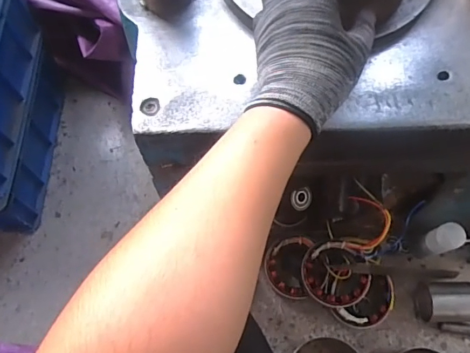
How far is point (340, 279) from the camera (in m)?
0.733
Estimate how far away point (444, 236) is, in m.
0.744
